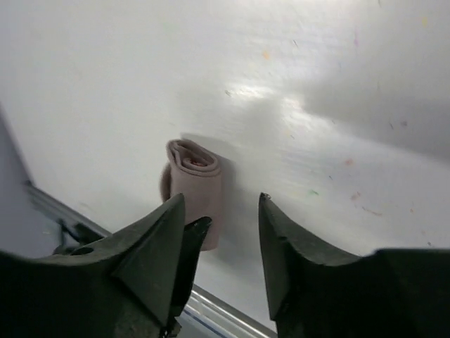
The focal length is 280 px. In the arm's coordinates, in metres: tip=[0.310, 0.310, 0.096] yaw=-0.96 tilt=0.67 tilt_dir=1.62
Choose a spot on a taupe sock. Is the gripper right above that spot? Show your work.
Taupe sock: pixel (193, 174)
Going straight down, the gripper lands at: (286, 144)
Gap right in the image ≈ -0.069 m
Gap up in the image ≈ -0.034 m
Image right, in the arm's axes = (cos(yaw), sin(yaw)) = (cos(-0.96), sin(-0.96)) = (0.574, -0.819)
Image up, in the arm's axes = (-sin(yaw), cos(yaw)) = (0.819, 0.574)
Move = gap right × image right + gap up × image up = -0.069 × (0.574, -0.819) + (-0.034) × (0.819, 0.574) = (-0.067, 0.037) m
Goal = tip + move = (0.310, 0.310) + (-0.067, 0.037) = (0.243, 0.347) m
Distance to move = √((-0.067)² + 0.037²) = 0.077 m
Lined up (within 0.02 m)? 0.077 ≥ 0.02, so no
